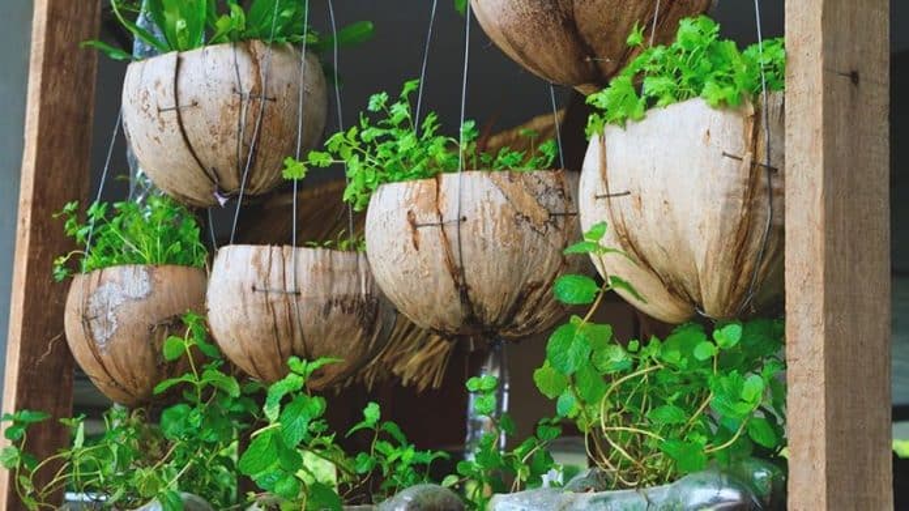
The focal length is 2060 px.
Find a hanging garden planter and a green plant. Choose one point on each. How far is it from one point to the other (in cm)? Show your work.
Hanging garden planter: at (692, 179), depth: about 123.2 cm
Green plant: at (410, 150), depth: about 144.1 cm
Difference in the image plane: about 17.6 cm
Depth difference = 144.1 - 123.2 = 20.9 cm
Total distance = sqrt(difference in the image plane^2 + depth difference^2) = sqrt(17.6^2 + 20.9^2) = 27.3 cm
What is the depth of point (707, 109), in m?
1.233
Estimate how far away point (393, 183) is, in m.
1.428
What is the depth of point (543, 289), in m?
1.410
